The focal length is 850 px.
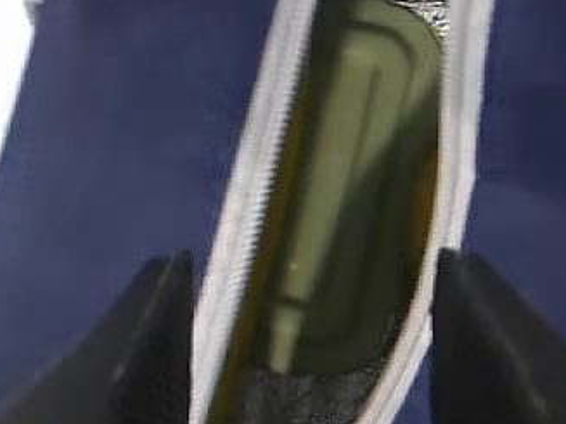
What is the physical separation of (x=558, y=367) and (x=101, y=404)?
0.046 meters

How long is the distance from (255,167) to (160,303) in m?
0.081

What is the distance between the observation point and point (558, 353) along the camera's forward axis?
9.1cm

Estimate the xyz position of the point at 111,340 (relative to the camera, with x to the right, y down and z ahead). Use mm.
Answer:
(-19, 14, 95)

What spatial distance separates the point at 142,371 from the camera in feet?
0.304

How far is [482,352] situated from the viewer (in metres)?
0.093

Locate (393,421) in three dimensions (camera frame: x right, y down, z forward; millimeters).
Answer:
(26, 48, 202)

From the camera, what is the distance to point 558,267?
192mm

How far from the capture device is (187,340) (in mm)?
116

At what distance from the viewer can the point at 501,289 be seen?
105 mm

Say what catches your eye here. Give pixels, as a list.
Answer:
- lunch box (353, 182)

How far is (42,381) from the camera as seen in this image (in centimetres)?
8.8

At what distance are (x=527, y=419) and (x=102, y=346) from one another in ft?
0.145

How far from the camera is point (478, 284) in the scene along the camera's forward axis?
10.6cm
